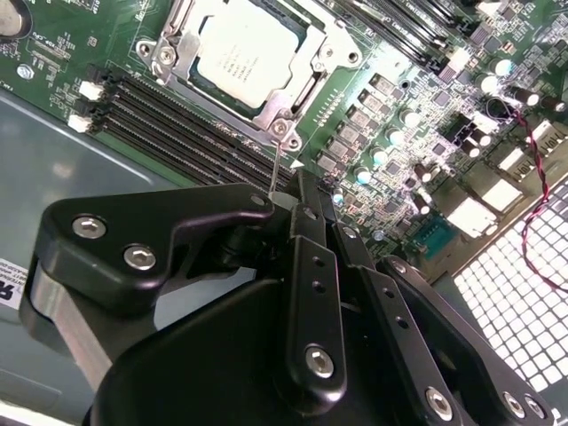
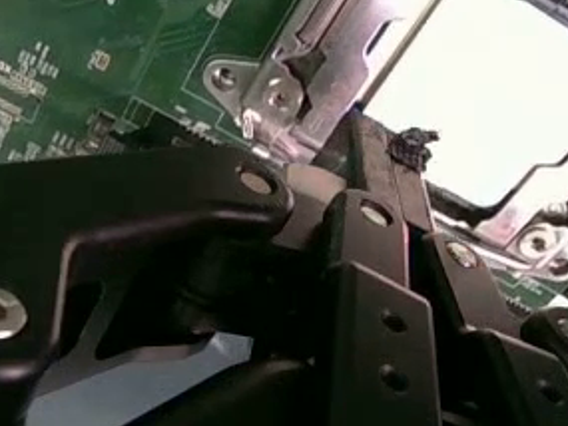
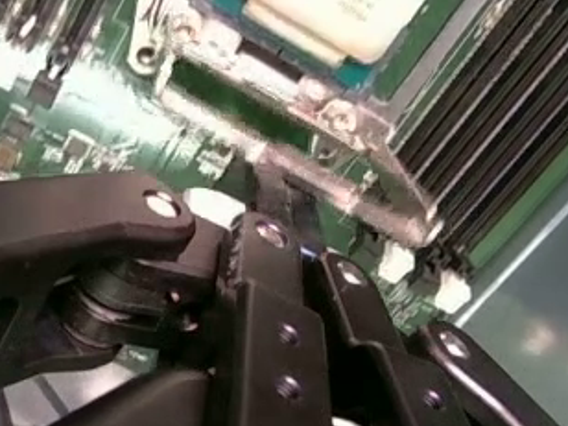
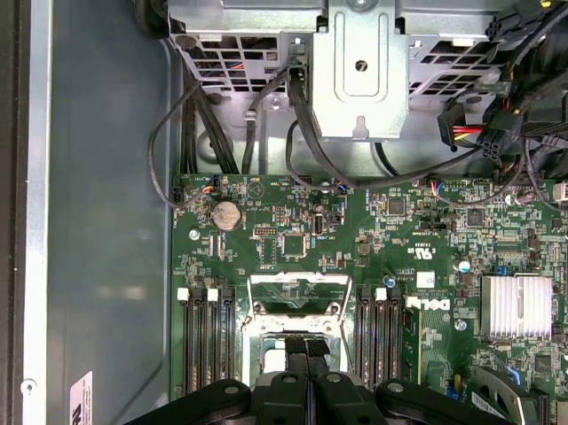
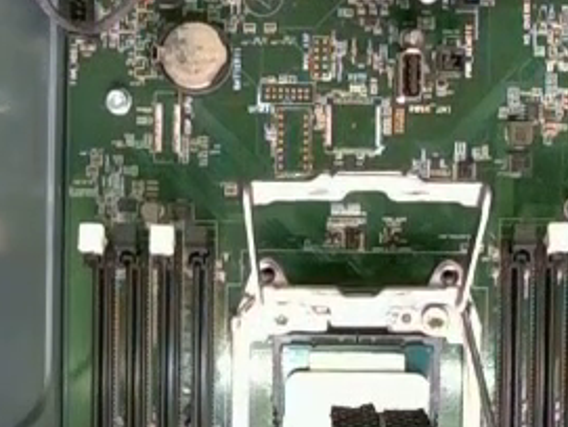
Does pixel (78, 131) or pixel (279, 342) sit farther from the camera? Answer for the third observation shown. pixel (78, 131)
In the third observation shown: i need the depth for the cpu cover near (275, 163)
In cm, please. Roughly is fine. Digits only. 16
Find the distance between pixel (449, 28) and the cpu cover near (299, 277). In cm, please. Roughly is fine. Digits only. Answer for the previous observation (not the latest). 18
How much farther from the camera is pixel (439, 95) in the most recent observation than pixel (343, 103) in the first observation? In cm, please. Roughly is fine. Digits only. 6
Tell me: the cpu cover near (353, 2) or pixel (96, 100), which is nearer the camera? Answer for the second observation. cpu cover near (353, 2)
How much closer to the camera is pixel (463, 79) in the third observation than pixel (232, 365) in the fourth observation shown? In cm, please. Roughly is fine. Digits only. 6
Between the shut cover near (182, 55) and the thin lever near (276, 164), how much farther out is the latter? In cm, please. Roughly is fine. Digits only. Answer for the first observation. 3
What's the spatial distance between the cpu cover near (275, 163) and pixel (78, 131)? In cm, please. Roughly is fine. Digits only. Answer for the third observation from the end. 7
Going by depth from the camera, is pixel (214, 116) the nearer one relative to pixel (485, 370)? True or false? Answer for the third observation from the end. false
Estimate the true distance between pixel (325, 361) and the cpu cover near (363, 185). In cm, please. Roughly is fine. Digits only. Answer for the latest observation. 5
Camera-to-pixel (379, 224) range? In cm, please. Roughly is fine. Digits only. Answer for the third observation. 21
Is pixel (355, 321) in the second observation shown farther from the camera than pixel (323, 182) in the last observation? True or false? false
